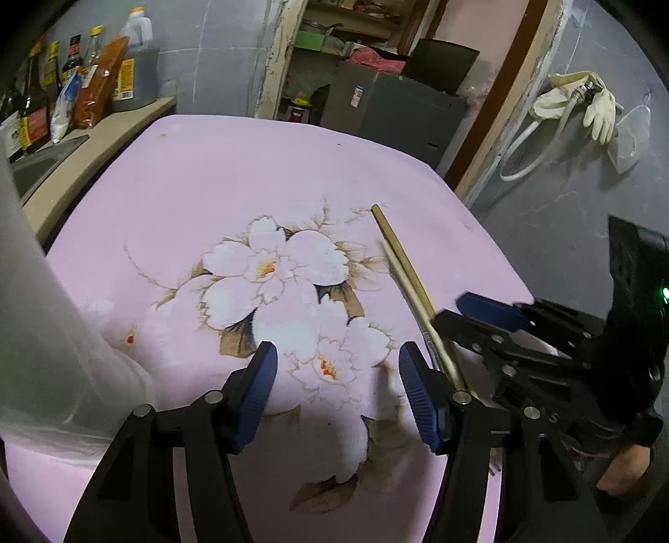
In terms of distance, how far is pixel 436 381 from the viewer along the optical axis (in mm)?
86

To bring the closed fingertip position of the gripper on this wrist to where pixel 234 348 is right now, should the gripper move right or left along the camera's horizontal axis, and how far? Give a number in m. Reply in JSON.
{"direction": "left", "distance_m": 0.053}

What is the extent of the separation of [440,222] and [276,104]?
51.3 centimetres

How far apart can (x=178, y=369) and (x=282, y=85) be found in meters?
0.64

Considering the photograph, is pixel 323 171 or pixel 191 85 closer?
pixel 323 171

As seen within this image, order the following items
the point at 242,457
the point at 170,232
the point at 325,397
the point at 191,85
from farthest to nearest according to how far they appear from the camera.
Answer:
the point at 191,85 → the point at 170,232 → the point at 325,397 → the point at 242,457

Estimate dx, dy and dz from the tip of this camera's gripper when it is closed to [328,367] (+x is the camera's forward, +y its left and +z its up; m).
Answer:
(0.001, 0.004, -0.011)

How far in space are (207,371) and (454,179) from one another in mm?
1003

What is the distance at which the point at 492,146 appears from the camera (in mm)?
653

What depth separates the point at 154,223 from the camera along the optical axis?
6.26 inches

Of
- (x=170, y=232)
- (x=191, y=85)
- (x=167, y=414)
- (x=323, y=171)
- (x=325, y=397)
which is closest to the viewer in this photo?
(x=167, y=414)

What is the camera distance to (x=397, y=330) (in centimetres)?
16.5

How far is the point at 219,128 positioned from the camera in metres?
0.27

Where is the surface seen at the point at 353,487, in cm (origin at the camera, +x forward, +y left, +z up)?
(9.3, -0.8, -9.8)

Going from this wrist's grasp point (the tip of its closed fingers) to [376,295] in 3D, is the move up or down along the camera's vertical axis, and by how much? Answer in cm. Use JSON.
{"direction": "up", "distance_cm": 2.5}

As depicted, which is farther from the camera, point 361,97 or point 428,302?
point 361,97

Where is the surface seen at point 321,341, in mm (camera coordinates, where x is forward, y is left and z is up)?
(141, 8, -33)

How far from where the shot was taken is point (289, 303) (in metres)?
0.15

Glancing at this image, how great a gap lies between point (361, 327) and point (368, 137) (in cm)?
101.2

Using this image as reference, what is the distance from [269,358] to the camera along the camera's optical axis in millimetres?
115

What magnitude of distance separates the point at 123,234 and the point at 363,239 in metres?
0.20

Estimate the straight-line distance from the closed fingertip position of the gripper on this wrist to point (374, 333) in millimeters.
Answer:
37

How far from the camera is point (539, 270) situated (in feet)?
2.11

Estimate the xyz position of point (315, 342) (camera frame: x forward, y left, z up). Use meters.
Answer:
(0.139, 0.012, -0.033)

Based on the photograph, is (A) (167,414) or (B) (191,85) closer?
(A) (167,414)

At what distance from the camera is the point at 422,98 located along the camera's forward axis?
82.5 cm

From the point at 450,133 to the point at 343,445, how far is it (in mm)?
1294
